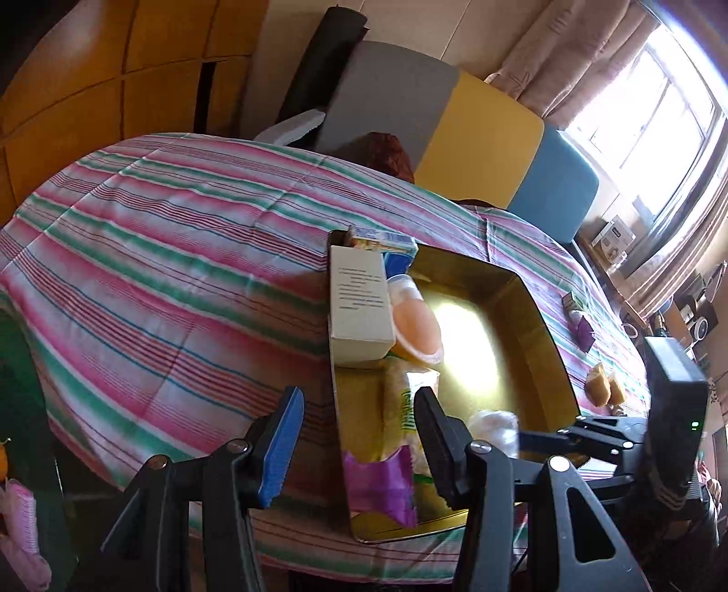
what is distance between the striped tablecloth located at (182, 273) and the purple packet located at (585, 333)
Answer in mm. Estimated: 659 millimetres.
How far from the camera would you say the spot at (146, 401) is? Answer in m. Depth: 0.167 metres.
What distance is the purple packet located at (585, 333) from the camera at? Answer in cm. Roughly 41.9 centimetres from the viewpoint.
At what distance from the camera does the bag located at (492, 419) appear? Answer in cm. Somewhere near 18.8 centimetres.
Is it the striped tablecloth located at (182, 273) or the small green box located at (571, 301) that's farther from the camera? That's the small green box.
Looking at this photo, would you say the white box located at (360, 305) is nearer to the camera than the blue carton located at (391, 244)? yes
